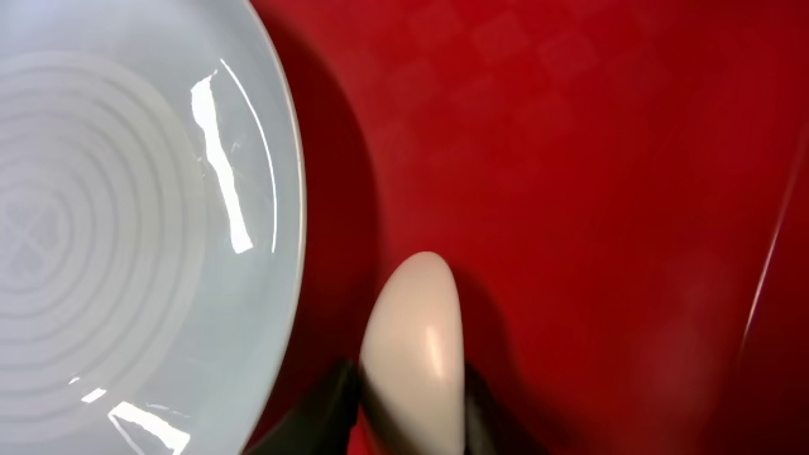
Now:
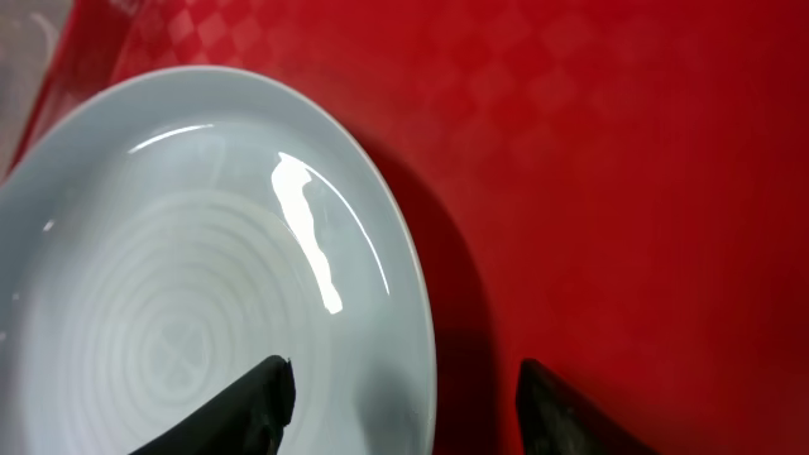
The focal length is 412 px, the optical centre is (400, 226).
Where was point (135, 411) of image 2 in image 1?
out of view
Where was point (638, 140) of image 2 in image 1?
[540, 20]
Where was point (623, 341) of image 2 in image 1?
[507, 217]
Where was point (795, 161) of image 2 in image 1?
[676, 48]
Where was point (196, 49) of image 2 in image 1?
out of view
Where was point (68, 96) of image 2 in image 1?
out of view
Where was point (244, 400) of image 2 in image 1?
on the gripper
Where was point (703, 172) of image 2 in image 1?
[596, 55]
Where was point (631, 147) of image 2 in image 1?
[533, 26]
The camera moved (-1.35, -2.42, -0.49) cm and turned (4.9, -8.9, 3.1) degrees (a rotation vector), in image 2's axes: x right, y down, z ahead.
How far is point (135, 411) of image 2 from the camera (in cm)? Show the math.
Match in image 1: out of view, so can't triangulate
Depth by eye ≈ 14.0 cm
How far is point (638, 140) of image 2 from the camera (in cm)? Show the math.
Match in image 1: (540, 20)
Lens distortion: small
Corrected for the turn = (540, 20) rotated by (-4.9, 8.9, -3.1) degrees = (597, 42)
Disparity in y = 42 - 140 = -98 px
Pixels from centre = 42 - 226 = -184 px
Depth = (focal length · move down - pixels from centre · move ahead) / disparity = (412 · (-2.42) - (-184) · (-0.49)) / (-98) = (-997.04 - 90.16) / (-98) = -1087.2 / (-98) = 11.1 cm
